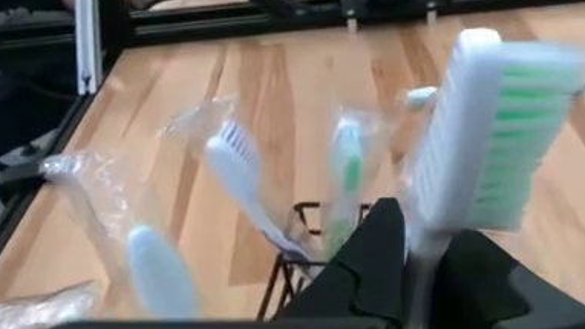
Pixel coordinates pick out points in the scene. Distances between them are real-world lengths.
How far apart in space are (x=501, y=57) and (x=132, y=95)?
57.5 cm

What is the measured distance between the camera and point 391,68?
563 mm

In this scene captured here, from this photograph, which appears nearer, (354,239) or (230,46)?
(354,239)

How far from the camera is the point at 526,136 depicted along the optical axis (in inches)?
2.87

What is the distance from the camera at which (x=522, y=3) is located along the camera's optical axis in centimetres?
63.8

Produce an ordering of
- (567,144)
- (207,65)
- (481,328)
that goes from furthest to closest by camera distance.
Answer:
(207,65)
(567,144)
(481,328)

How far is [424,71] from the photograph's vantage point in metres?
0.547

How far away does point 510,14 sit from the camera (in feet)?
2.069

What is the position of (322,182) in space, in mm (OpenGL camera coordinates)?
(27, -16, -433)

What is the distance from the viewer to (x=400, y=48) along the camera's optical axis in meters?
0.596

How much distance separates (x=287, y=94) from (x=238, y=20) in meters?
0.188

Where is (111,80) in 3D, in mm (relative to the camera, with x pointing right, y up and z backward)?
(-217, 103, -631)

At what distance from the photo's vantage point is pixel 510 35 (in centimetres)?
58.2

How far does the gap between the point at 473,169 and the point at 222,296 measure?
310mm

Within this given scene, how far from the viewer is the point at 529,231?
0.355 metres

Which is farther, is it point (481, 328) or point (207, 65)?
point (207, 65)

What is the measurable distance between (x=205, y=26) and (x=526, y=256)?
512 mm

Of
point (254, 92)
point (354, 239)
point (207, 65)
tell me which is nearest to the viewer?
point (354, 239)

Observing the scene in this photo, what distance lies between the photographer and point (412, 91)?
50.5 centimetres

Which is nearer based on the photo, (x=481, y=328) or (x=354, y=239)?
(x=481, y=328)

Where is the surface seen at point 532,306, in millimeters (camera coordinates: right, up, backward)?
(30, -18, -59)

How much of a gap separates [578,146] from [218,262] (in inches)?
12.76

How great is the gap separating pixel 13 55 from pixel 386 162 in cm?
55.0
